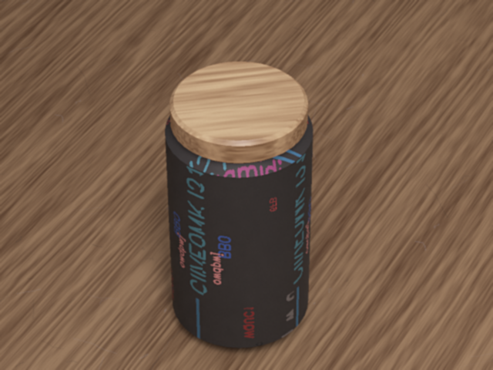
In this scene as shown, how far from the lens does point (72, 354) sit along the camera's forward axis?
93.0cm

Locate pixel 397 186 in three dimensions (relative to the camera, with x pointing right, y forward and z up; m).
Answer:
(0.095, 1.041, -0.001)

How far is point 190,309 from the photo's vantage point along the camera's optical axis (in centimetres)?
92.1

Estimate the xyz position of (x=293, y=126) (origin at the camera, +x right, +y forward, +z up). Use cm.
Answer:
(2.4, 84.7, 3.0)

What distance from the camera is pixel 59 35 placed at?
1169 mm

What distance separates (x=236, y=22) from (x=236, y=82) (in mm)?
313

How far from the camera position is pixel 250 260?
2.896 feet

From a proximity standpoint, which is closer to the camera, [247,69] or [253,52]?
[247,69]

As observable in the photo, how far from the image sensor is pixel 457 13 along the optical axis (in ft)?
3.900

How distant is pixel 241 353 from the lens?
0.930 meters

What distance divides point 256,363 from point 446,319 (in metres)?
0.114

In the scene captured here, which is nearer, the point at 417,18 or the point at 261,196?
the point at 261,196

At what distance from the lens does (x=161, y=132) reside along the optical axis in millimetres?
1084

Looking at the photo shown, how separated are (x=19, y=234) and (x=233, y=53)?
0.229 meters

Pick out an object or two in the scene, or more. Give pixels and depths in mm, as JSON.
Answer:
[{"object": "jar", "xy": [239, 203], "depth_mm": 856}]

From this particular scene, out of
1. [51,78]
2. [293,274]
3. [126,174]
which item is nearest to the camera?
[293,274]

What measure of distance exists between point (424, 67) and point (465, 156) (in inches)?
3.89

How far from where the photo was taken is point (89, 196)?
103.4 cm
